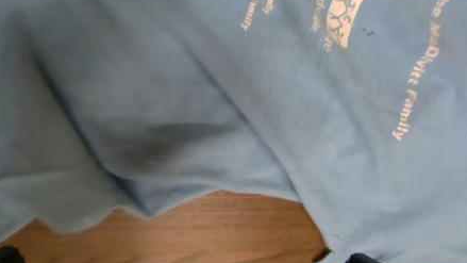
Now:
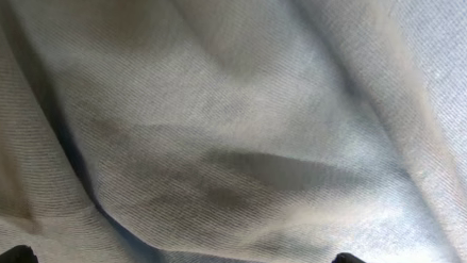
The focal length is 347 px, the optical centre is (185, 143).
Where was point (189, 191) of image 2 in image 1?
[141, 150]
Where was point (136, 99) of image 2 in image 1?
[105, 106]
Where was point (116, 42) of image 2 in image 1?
[90, 81]
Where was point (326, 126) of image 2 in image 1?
[200, 104]
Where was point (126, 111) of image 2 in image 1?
[101, 112]
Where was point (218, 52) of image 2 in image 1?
[138, 78]
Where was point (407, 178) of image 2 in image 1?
[253, 124]
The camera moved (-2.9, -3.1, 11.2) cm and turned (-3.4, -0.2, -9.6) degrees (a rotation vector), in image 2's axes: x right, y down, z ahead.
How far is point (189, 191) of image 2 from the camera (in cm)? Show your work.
In image 1: (141, 150)
Lens distortion: small
Corrected for the turn = (141, 150) rotated by (3.4, 0.2, 9.6) degrees = (143, 122)
Parallax in y = 122 - 191 = -69 px
Pixels from centre = 122 - 143 = -21 px
Depth = (focal length * move down - pixels from centre * move ahead) / parallax = (347 * (-3.1) - (-21) * 11.2) / (-69) = (-1075.7 - (-235.2)) / (-69) = -840.5 / (-69) = 12.2 cm
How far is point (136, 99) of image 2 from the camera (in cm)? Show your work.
In image 1: (105, 106)
Lens distortion: small
Corrected for the turn = (105, 106) rotated by (3.4, 0.2, 9.6) degrees = (115, 72)
Parallax in y = 72 - 99 = -27 px
Pixels from centre = 72 - 143 = -71 px
Depth = (focal length * move down - pixels from centre * move ahead) / parallax = (347 * (-3.1) - (-71) * 11.2) / (-27) = (-1075.7 - (-795.2)) / (-27) = -280.5 / (-27) = 10.4 cm
